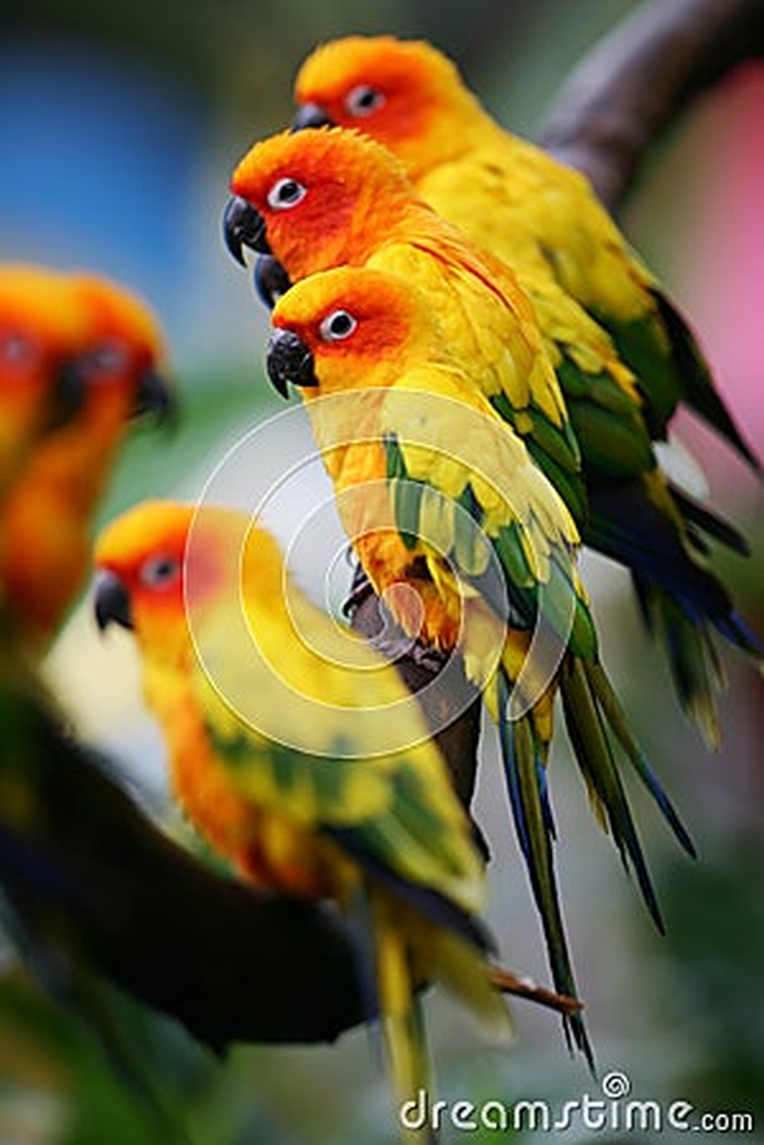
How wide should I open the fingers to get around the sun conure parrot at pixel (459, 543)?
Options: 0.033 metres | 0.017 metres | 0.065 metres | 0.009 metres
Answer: 0.065 metres
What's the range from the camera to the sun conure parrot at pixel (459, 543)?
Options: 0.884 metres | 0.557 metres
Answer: 0.884 metres
